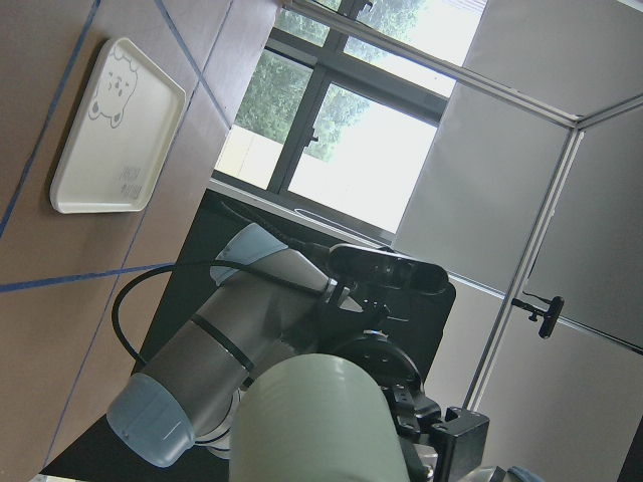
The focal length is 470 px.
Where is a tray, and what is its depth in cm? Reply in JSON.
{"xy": [128, 115], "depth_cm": 65.5}
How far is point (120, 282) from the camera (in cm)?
90.0
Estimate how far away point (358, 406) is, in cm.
22.7
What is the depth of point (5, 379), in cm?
60.8
